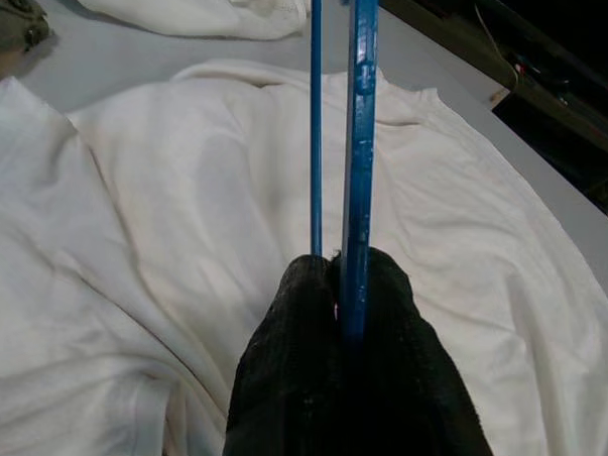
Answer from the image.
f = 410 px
[request] depth of the spot at pixel (542, 330)
(Unit: metres)
[reply] 0.308 m.
[request] How far does the camera sit from the spot at pixel (290, 128) (metres)?
[reply] 0.287 m.
[request] How far into the scene is the spot at pixel (121, 272), counting from the camera (metres)?
[reply] 0.169 m.
[request] Would you say the spot at pixel (187, 84) is behind the spot at pixel (142, 341), depth-wise, from the camera's view?
[reply] Yes.
[request] Say the depth of the spot at pixel (405, 230). (Unit: metres)
[reply] 0.297 m.
